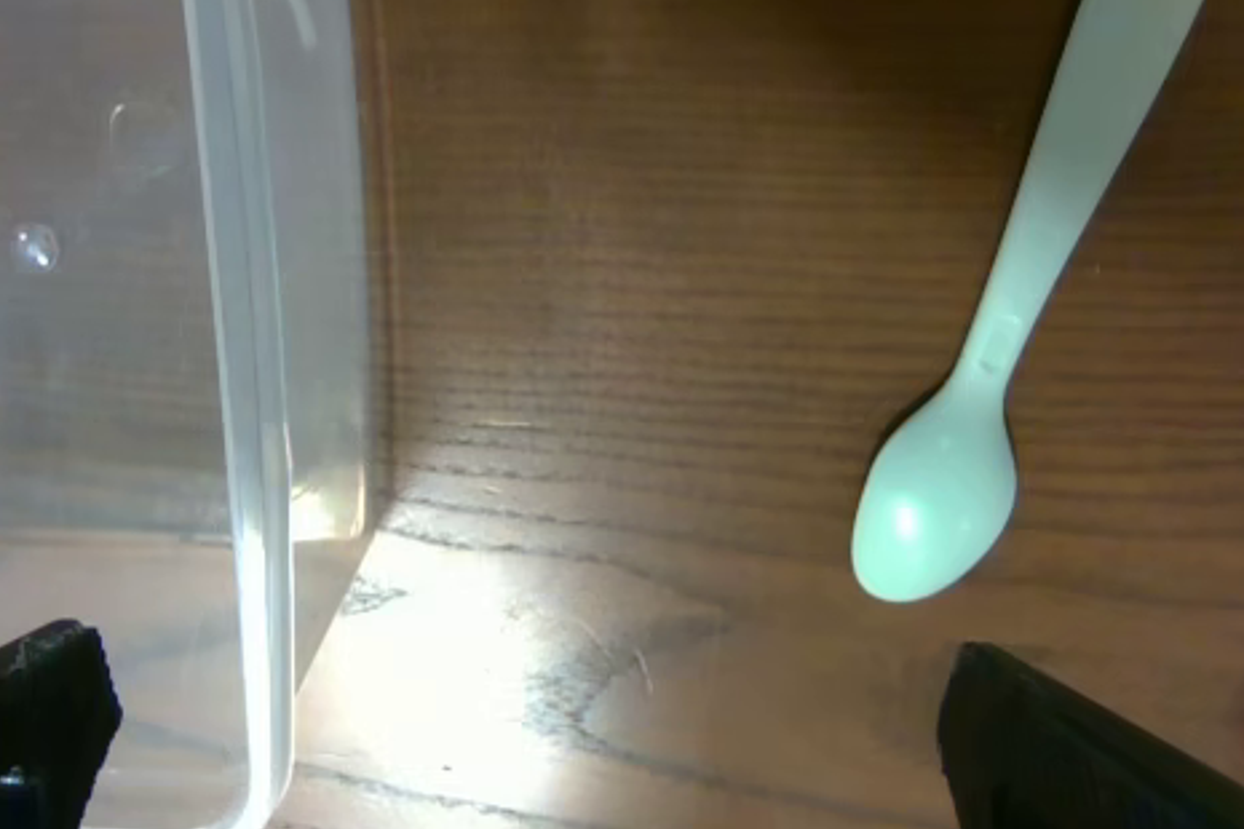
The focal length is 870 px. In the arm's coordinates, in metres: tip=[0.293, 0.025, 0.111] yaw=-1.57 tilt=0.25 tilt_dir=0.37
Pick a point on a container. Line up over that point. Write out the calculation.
Container: at (20, 266)
Where the gripper would land: (563, 432)
Error right in the picture ≈ -0.140 m
Error up in the picture ≈ 0.040 m
Picture right, in the arm's axes = (cos(yaw), sin(yaw)) = (cos(-1.57), sin(-1.57)) = (0.001, -1.000)
Picture up, in the arm's axes = (-sin(yaw), cos(yaw)) = (1.000, 0.001)
Move = error right × picture right + error up × picture up = -0.140 × (0.001, -1.000) + 0.040 × (1.000, 0.001) = (0.040, 0.140) m
Goal = tip + move = (0.293, 0.025) + (0.040, 0.140) = (0.333, 0.165) m
Distance to move = √(0.040² + 0.140²) = 0.146 m
Lined up before moving (within 0.02 m)? 0.146 ≥ 0.02, so no
